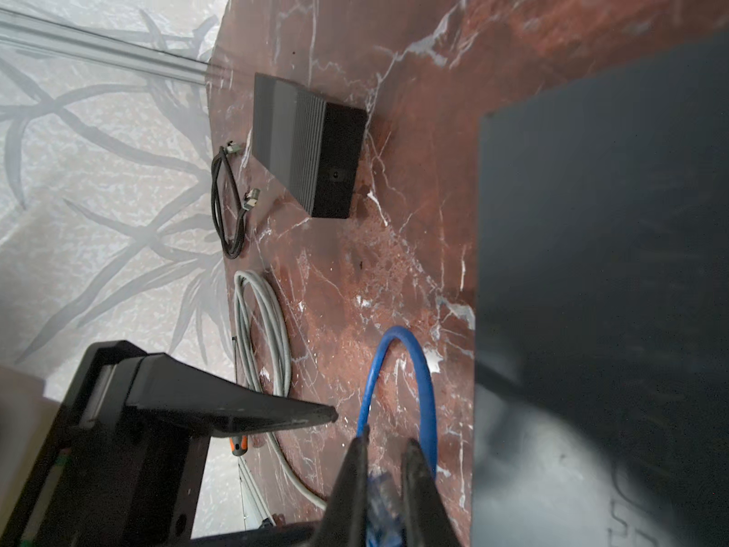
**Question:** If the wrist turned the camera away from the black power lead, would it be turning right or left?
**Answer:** right

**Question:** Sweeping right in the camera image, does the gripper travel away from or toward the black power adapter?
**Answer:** away from

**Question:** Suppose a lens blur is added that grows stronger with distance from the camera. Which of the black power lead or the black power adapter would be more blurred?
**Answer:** the black power lead

